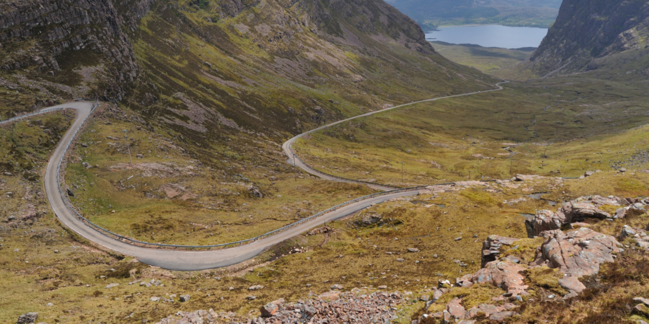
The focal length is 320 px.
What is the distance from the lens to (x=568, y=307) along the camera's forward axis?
2308cm

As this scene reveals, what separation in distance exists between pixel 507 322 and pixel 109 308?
40.0 m

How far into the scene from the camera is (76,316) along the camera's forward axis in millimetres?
33375

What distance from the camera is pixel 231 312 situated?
36.9 m

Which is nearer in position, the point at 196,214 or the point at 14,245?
the point at 14,245

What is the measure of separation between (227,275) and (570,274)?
151ft

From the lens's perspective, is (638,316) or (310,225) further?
(310,225)

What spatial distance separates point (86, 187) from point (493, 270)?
82615 mm

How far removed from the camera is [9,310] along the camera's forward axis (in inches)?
1305

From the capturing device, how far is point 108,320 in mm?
33656

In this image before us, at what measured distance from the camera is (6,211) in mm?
56062

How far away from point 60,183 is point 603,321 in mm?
90056

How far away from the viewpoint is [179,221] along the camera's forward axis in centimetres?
7188

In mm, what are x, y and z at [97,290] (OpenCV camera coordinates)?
(-29046, 16534, 41375)

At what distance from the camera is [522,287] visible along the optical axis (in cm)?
2798

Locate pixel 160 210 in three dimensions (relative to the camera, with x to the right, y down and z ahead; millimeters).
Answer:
(-38441, 11332, 75438)

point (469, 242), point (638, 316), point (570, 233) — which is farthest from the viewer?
point (469, 242)

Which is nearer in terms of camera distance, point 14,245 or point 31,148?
point 14,245

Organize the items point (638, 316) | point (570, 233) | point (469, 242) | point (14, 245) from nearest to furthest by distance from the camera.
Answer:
point (638, 316), point (570, 233), point (14, 245), point (469, 242)

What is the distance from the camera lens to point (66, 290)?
40.2m

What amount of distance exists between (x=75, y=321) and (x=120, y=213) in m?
42.6

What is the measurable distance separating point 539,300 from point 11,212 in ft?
256

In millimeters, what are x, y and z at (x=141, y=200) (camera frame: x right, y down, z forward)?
(-44128, 9374, 77625)
